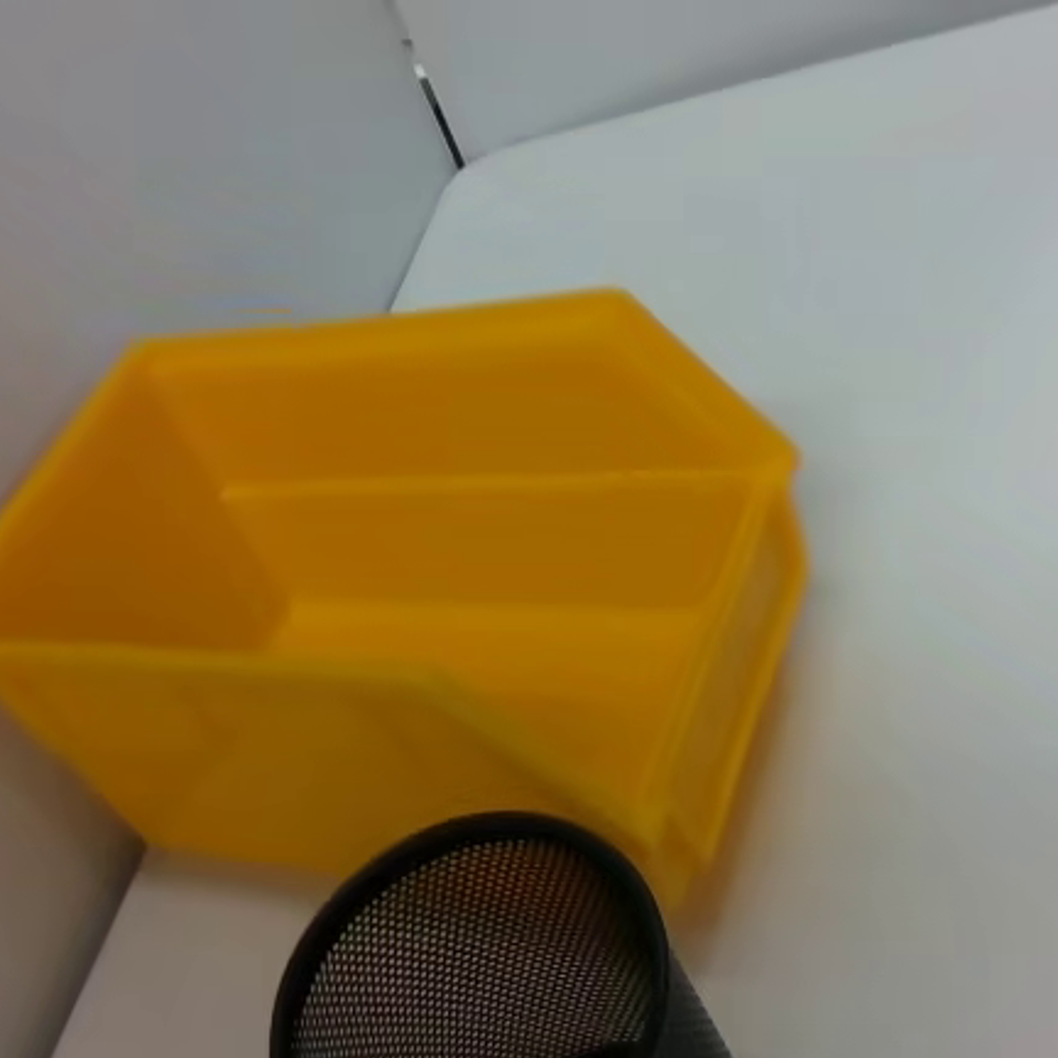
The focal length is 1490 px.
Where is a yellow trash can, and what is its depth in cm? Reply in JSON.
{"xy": [346, 586], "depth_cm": 54.4}
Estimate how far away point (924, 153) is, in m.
0.61
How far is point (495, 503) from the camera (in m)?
0.48
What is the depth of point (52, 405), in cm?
50.0
